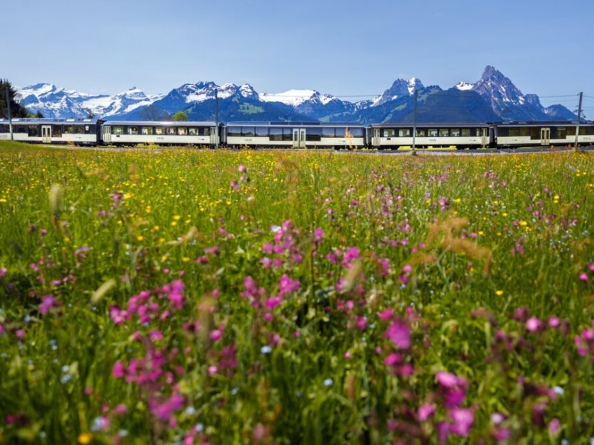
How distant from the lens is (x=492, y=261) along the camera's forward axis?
2.93m

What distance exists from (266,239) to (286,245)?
47.5 inches

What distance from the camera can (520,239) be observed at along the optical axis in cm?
326

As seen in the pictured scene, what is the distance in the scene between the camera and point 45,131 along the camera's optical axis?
53447 millimetres

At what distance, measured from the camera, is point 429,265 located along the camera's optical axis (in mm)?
3204

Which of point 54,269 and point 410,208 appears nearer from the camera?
point 54,269

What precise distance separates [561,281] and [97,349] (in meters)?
2.72

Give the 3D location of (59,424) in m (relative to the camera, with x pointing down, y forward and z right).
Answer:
(0.77, 1.61, -0.91)

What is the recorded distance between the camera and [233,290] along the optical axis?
114 inches

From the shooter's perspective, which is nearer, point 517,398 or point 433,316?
point 517,398

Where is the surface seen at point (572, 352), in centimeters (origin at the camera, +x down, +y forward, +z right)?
(63, 201, 134)

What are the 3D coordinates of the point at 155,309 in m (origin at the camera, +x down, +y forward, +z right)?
(0.37, 1.81, -0.61)

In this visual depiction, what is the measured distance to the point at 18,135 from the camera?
2192 inches

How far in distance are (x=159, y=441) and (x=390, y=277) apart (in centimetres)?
174

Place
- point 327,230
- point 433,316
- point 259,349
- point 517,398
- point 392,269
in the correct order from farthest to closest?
point 327,230
point 392,269
point 433,316
point 259,349
point 517,398

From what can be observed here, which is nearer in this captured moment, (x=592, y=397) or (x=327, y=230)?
(x=592, y=397)

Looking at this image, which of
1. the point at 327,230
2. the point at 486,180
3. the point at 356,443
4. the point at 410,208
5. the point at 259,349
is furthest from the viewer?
the point at 486,180

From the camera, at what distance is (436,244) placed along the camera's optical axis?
3.27 m

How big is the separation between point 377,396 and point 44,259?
2.33 metres

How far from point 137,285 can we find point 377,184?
3983mm

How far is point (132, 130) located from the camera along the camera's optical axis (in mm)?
51357

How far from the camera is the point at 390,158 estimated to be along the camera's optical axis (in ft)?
47.1

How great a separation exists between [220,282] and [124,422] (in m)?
1.36
